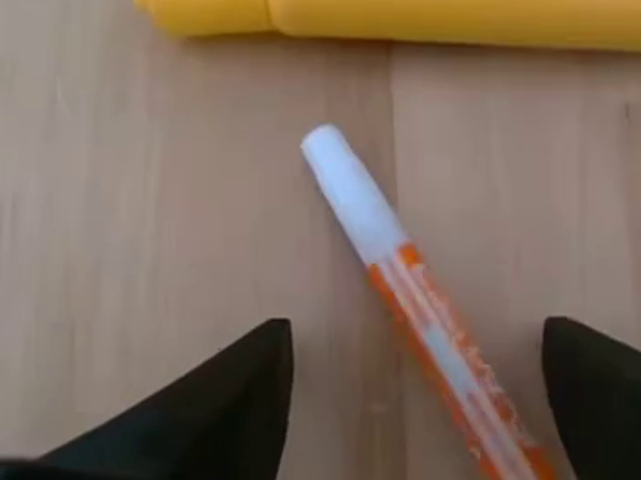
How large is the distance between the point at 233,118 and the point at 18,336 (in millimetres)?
60

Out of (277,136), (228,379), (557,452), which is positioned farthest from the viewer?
(277,136)

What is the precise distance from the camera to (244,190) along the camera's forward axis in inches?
4.72

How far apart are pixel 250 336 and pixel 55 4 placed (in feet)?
0.300

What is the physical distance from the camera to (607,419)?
8.0 cm

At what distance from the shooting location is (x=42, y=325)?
0.118 meters

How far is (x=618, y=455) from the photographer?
0.254 ft

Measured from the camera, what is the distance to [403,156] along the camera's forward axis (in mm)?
118

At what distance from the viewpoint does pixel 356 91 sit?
0.122 m

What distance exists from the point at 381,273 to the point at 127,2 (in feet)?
0.276

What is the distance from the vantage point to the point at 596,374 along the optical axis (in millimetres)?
83

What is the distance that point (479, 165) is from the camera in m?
0.116

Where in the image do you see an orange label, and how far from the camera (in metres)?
(418,307), 0.103 metres

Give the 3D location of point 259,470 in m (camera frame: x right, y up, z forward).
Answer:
(-0.009, -0.033, 0.085)

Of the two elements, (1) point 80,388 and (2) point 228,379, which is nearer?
(2) point 228,379

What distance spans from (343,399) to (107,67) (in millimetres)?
86

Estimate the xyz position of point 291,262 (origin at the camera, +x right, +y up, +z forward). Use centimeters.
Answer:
(-0.5, -0.4, 11.5)

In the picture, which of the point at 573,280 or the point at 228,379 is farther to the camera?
the point at 573,280
